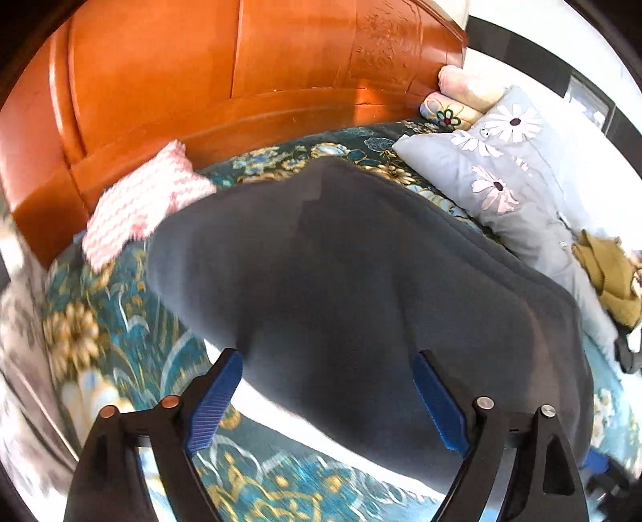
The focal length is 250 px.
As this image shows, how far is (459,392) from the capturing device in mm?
75

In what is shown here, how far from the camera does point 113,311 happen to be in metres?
0.195

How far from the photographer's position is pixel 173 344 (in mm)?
197

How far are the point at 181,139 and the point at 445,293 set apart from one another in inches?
17.42

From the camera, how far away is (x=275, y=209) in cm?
17.8

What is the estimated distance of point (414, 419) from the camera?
10.8 cm

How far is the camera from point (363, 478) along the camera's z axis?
0.152m

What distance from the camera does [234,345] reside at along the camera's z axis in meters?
0.128

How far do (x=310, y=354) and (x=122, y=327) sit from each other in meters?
0.213

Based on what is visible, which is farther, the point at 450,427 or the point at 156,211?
the point at 156,211

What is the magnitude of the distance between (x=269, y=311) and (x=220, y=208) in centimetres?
9.5

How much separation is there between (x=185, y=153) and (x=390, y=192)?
367 mm

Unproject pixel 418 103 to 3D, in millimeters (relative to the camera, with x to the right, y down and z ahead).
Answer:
(376, -696, 735)

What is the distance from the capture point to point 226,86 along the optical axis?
0.303 m

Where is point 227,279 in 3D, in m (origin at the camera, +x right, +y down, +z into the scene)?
(-0.058, 0.000, 0.142)

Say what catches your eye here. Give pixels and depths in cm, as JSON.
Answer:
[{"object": "dark grey fleece garment", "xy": [361, 301], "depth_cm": 14.5}, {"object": "pink-and-white zigzag cloth", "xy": [140, 205], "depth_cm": 26.5}, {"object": "orange wooden headboard", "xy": [240, 80], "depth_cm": 31.1}]

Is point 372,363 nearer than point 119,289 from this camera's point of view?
Yes
